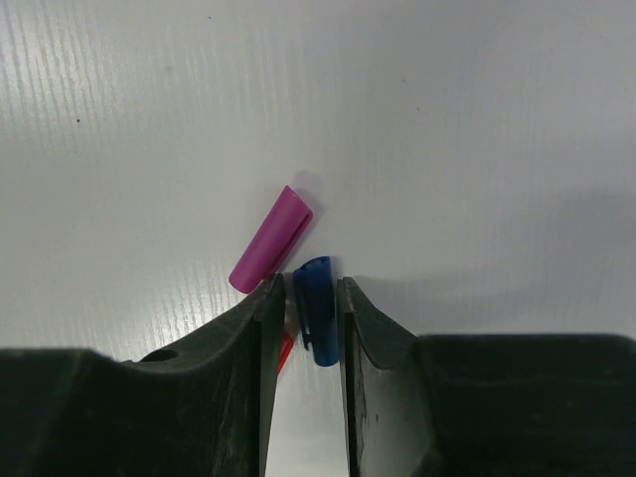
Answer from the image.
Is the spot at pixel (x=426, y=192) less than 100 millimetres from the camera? no
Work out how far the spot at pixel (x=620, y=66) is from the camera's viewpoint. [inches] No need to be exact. The camera is 5 inches from the spot at pixel (x=620, y=66).
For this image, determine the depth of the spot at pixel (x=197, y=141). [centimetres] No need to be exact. I'd estimate 14 centimetres.
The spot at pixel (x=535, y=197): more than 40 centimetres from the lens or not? no
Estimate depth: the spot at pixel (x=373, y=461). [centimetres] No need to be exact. It's 7 centimetres away.
